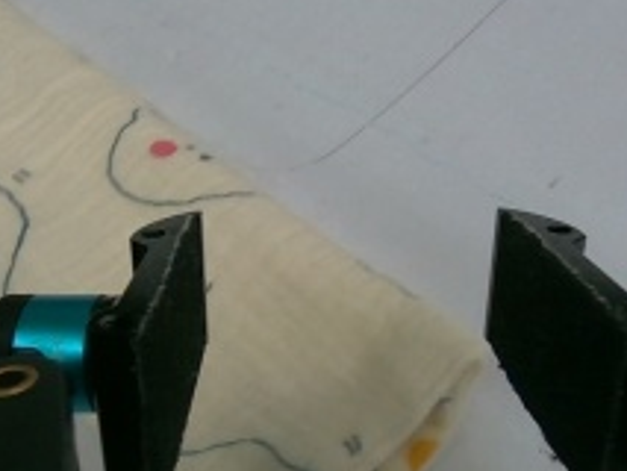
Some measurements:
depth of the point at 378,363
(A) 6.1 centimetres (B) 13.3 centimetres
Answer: B
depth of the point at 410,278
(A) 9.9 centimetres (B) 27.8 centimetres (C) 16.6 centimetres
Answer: C
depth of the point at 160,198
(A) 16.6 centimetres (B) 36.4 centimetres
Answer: A
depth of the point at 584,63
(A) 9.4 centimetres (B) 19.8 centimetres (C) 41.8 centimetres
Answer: B
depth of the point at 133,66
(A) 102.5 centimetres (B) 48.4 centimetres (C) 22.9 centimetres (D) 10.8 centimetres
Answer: C
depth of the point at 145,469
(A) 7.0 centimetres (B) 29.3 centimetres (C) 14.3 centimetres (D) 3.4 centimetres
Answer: A
